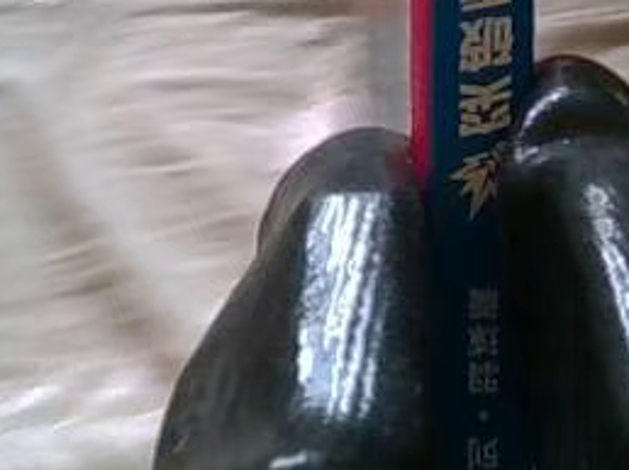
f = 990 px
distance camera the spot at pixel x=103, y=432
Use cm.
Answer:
44.9 cm
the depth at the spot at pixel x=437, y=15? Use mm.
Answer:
80 mm
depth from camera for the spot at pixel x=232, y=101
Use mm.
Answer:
598 mm
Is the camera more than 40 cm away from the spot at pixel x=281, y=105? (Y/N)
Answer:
Y
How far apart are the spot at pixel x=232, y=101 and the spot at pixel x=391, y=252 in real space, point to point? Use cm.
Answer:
53.8 cm
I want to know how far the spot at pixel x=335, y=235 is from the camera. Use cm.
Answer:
7.0 cm
